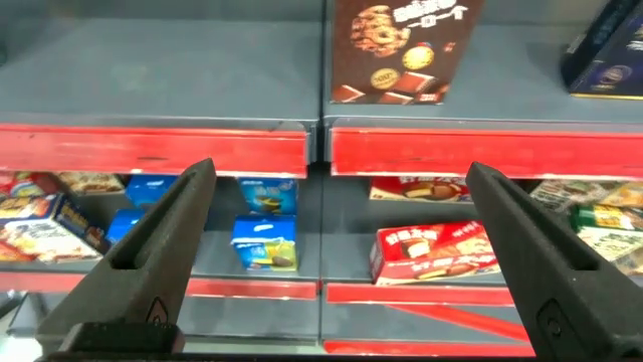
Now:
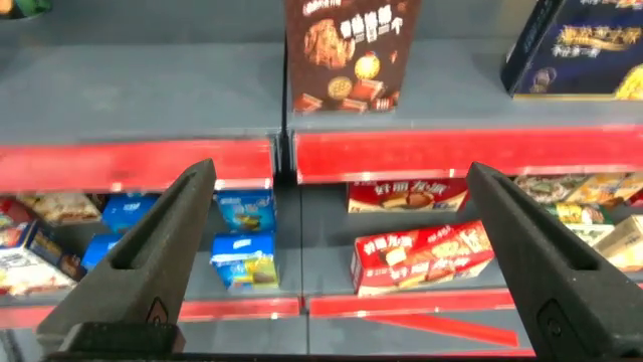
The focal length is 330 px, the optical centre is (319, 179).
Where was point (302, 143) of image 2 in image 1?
[339, 137]
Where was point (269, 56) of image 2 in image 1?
[306, 37]
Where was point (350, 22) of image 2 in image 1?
[405, 9]
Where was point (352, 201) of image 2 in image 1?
[374, 189]
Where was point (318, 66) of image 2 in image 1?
[364, 55]
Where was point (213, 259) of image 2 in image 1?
[234, 241]
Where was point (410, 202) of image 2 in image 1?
[435, 193]
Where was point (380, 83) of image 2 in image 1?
[429, 77]
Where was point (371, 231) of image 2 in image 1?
[393, 221]
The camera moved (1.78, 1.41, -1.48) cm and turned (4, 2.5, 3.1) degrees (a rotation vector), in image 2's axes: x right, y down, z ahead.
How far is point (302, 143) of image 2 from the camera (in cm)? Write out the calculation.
Match in image 1: (339, 137)
Lens distortion: small
With the camera's turn undone = (339, 137) rotated by (-4, -2.5, -3.1) degrees = (323, 160)
Disparity in x = 323 − 302 = 21 px
Pixels from centre = 323 − 319 = 4 px
Depth = (focal length × move right − pixels from centre × move ahead) / disparity = (330 × 1.78 − 4 × (-1.48)) / 21 = (587.4 − (-5.92)) / 21 = 593.32 / 21 = 28.3 cm
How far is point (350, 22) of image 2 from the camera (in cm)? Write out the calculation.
Match in image 1: (405, 9)
Lens distortion: small
With the camera's turn undone = (405, 9) rotated by (-4, -2.5, -3.1) degrees = (379, 35)
Disparity in x = 379 − 350 = 29 px
Pixels from centre = 379 − 319 = 60 px
Depth = (focal length × move right − pixels from centre × move ahead) / disparity = (330 × 1.78 − 60 × (-1.48)) / 29 = (587.4 − (-88.8)) / 29 = 676.2 / 29 = 23.3 cm
